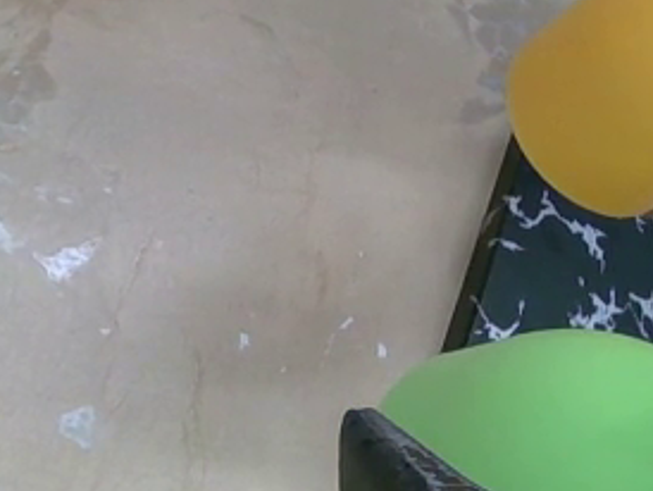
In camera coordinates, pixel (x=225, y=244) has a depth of 43 centimetres.
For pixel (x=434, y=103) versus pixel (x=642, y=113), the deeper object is pixel (x=434, y=103).
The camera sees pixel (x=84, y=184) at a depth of 40 centimetres.
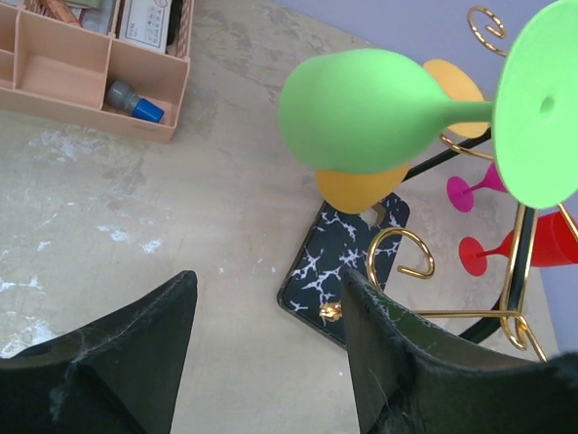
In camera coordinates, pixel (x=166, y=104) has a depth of 49 centimetres.
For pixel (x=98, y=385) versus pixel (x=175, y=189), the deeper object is pixel (x=175, y=189).
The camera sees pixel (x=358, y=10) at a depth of 68 centimetres.
